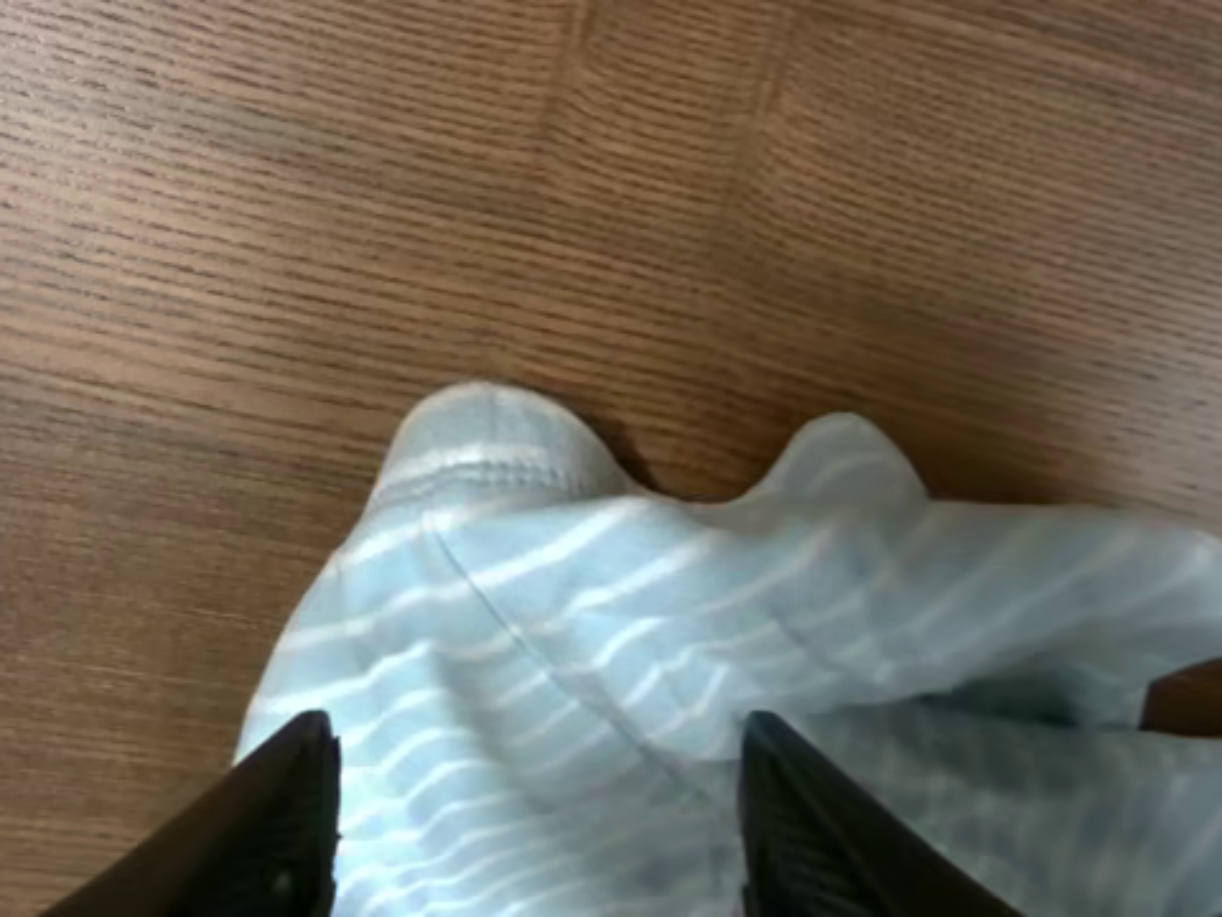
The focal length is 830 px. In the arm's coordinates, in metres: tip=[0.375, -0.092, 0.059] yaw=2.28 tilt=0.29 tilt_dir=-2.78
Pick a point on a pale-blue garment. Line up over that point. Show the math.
Pale-blue garment: pixel (553, 622)
Going straight down, the gripper lands at: (510, 583)
Offset right in the picture ~ 0.008 m
Offset up in the picture ~ -0.009 m
Picture right, in the arm's axes = (cos(yaw), sin(yaw)) = (cos(2.28), sin(2.28)) = (-0.651, 0.759)
Picture up, in the arm's axes = (-sin(yaw), cos(yaw)) = (-0.759, -0.651)
Move = offset right * picture right + offset up * picture up = 0.008 * (-0.651, 0.759) + (-0.009) * (-0.759, -0.651) = (0.002, 0.012) m
Goal = tip + move = (0.375, -0.092) + (0.002, 0.012) = (0.377, -0.080) m
Length of the move = sqrt(0.002**2 + 0.012**2) = 0.012 m
Lined up already (within 0.02 m)? 0.012 < 0.02, so yes
